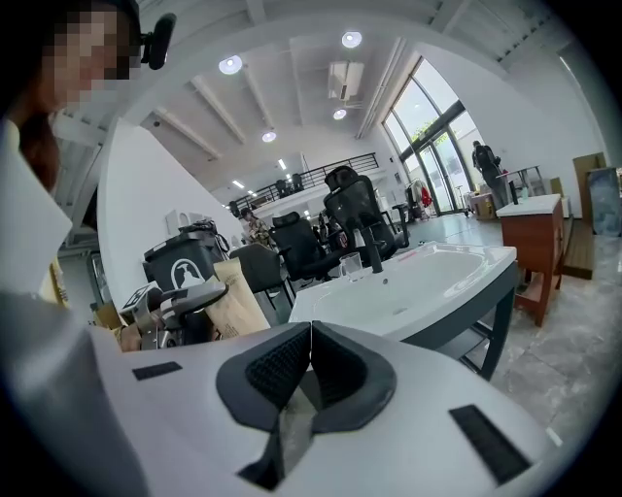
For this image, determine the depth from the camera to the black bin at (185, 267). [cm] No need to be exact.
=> Estimated at 58 cm.
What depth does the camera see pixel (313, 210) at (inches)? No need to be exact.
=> Depth: 235 in.
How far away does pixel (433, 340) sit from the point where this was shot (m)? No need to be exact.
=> 0.22 m.
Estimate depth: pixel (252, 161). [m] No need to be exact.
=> About 5.28 m.
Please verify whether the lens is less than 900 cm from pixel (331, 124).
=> yes
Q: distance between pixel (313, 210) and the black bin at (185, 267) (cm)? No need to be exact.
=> About 570 cm.
